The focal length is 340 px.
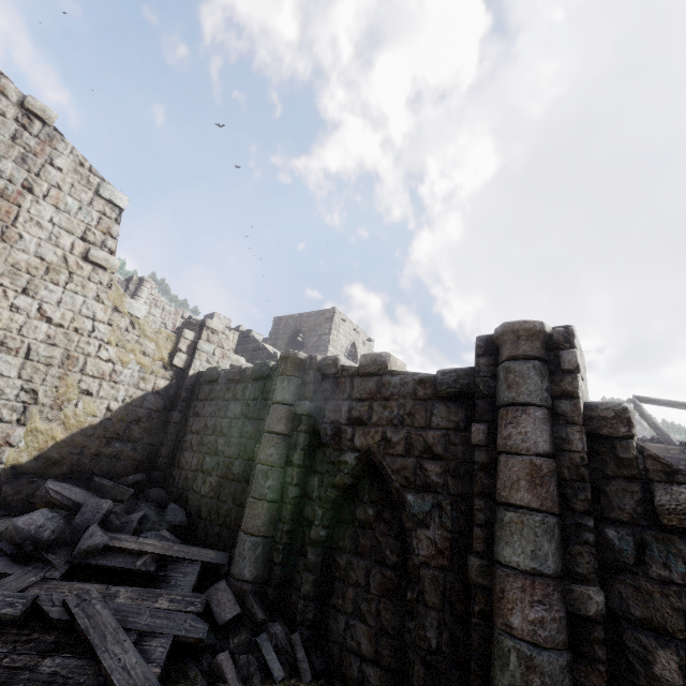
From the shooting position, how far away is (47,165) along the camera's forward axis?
865 centimetres

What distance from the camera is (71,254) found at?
884 cm

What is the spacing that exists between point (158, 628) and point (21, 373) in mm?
6515

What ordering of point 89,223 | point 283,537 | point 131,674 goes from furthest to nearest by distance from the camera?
point 89,223, point 283,537, point 131,674

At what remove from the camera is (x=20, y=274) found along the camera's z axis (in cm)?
802

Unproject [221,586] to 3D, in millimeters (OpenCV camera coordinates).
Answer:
(-2107, 4224, 5941)

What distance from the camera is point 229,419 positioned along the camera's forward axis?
8867 mm

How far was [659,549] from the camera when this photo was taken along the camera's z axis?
3.58 m

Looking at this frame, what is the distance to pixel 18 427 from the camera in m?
7.72

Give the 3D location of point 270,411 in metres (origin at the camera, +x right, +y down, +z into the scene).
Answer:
(-1.54, 1.44, 7.28)

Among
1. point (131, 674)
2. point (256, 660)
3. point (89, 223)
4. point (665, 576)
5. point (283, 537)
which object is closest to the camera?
point (665, 576)

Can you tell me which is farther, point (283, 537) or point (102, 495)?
point (102, 495)

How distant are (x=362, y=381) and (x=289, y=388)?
1628 millimetres

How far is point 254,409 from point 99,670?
490cm

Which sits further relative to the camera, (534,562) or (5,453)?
(5,453)

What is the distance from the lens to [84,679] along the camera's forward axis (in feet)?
13.4

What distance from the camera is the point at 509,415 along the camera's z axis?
175 inches

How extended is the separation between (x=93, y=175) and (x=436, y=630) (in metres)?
12.7

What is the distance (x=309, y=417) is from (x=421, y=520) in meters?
2.91

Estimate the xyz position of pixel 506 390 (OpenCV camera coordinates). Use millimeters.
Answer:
(2185, 638, 4586)

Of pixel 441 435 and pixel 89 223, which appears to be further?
pixel 89 223

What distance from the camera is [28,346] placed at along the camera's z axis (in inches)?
315

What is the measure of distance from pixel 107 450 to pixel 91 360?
7.83 ft
